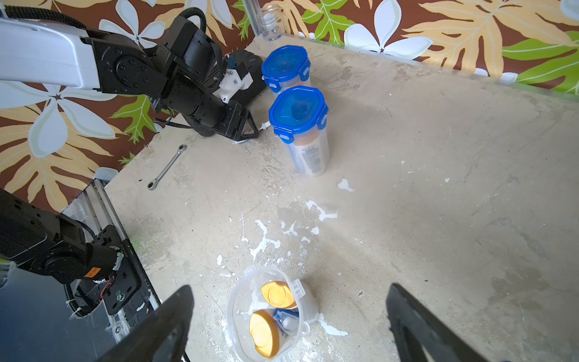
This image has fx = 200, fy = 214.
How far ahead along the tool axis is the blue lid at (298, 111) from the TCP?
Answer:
24.9 cm
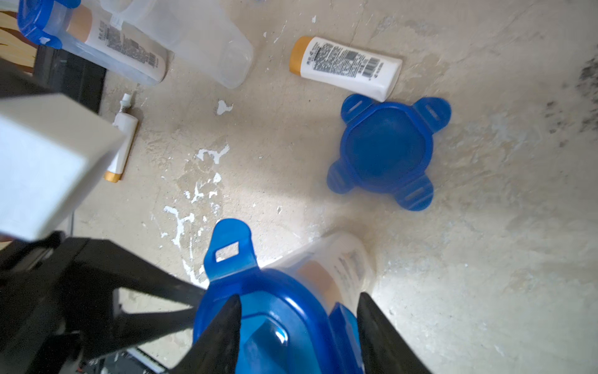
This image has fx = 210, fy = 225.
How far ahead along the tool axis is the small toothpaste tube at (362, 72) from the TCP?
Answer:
16.8 cm
